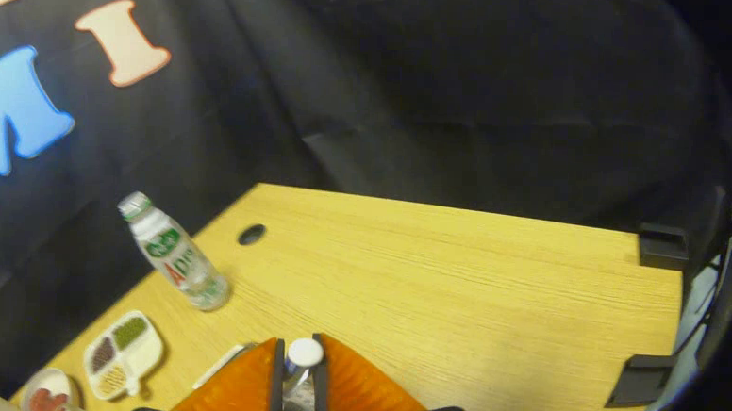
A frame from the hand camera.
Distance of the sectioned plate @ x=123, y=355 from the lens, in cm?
Maybe 26.4 centimetres.

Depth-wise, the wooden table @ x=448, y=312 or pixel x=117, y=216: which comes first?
It looks like the wooden table @ x=448, y=312 is nearer.

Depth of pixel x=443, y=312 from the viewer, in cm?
About 27.3 centimetres from the camera.

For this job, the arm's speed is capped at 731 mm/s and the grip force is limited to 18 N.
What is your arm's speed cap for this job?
My arm's speed is capped at 731 mm/s.

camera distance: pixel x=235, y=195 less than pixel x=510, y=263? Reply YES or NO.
NO

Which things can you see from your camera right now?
I can see a table, a white bottle with a green label, a divided dish with small items in it, a round dish with something red, letter cutouts on a dark cloth, and orange gripper fingers.

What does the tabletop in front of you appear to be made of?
It appears to be made of light-colored wood or a wood-look laminate.

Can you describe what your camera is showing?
A tilted view over orange gripper fingers shows a light wood-toned table with a bottle and small dishes on its left side, in front of a black cloth backdrop with colored letter shapes.

